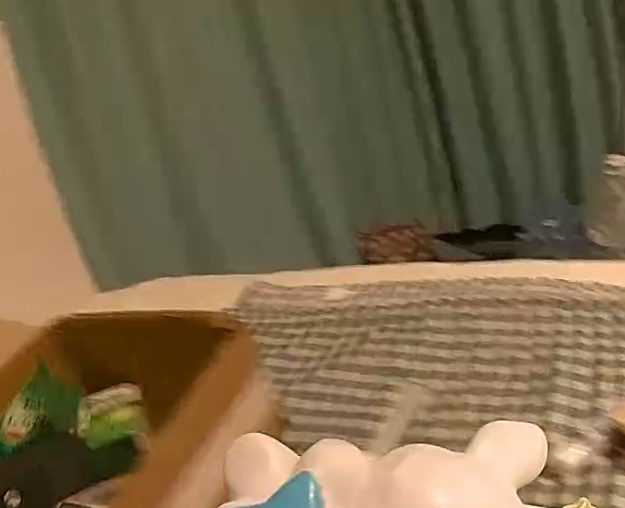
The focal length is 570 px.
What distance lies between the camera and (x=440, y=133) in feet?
7.271

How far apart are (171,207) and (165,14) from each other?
43.8 centimetres

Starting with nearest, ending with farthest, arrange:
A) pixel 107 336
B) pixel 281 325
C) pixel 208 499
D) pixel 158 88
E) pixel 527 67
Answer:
pixel 208 499 < pixel 107 336 < pixel 281 325 < pixel 158 88 < pixel 527 67

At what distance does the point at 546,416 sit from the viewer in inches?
15.39

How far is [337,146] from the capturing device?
1716 mm

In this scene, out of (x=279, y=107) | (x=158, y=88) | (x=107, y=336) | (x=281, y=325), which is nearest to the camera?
(x=107, y=336)

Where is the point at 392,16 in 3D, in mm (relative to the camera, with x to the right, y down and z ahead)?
(274, -940, 2076)

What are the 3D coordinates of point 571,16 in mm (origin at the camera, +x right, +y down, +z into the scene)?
(861, -902, 1770)

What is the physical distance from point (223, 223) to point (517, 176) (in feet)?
4.316

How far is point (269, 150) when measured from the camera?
1.440 m

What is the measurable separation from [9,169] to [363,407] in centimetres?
69.6

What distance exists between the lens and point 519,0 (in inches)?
73.11

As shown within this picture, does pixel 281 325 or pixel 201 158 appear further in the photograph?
pixel 201 158

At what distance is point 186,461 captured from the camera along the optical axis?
12.01 inches

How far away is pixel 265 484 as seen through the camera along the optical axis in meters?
0.094

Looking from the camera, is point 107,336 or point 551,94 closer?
point 107,336

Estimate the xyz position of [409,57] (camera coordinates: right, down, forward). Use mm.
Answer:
(347, -779, 2120)

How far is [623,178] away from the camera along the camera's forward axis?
55.90 inches

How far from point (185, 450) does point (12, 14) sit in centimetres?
90.4

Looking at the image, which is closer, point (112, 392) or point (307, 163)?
point (112, 392)

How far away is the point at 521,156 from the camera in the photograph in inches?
82.71

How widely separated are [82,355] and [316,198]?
1135 mm

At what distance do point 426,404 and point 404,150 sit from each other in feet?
5.975
